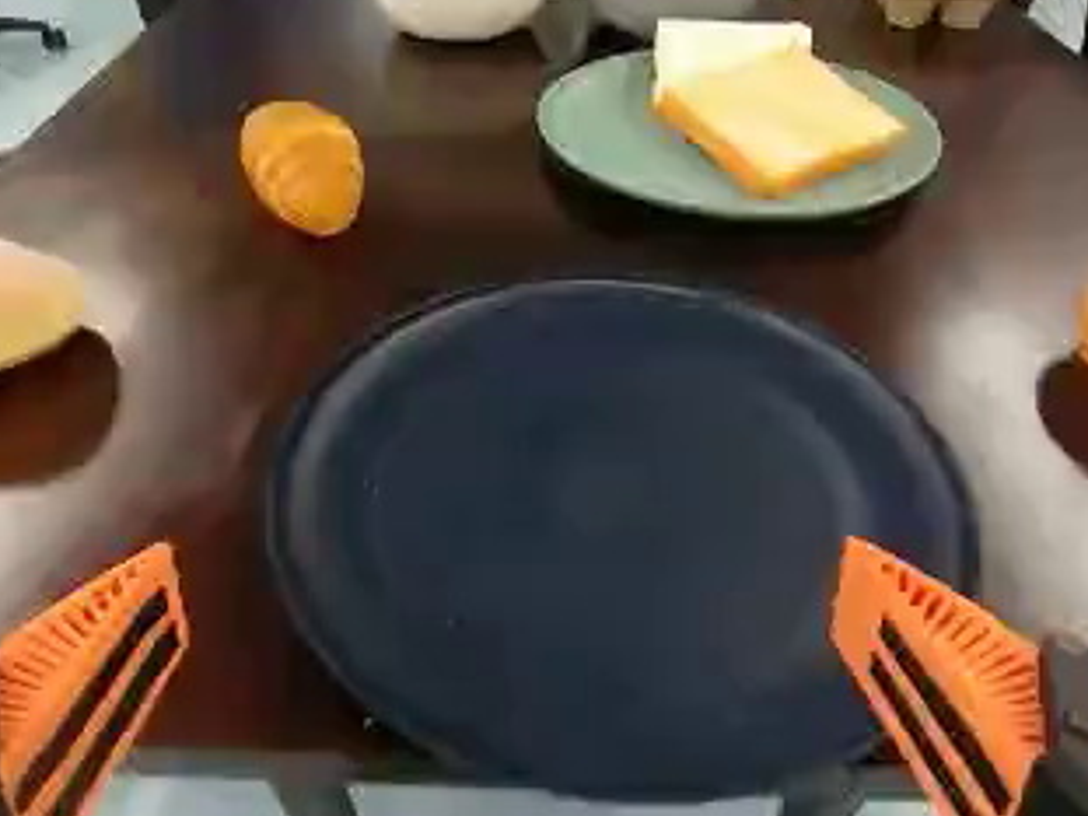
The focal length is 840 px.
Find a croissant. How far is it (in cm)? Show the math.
Pixel: (306, 166)
Endpoints: (243, 169), (362, 169)
Span in pixels = 362 - 243 = 119 px
Actual span ≈ 6.8 cm
Distance = focal length * actual span / span in pixels = 840 * 6.8 / 119 = 48.0 cm
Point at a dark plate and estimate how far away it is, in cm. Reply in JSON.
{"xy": [617, 527], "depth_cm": 31.0}
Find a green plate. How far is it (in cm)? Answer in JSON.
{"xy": [879, 180], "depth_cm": 49.6}
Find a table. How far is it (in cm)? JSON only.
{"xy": [411, 229], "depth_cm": 47.8}
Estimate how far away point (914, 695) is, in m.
0.150
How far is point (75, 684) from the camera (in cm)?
13.9
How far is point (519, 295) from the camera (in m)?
0.405
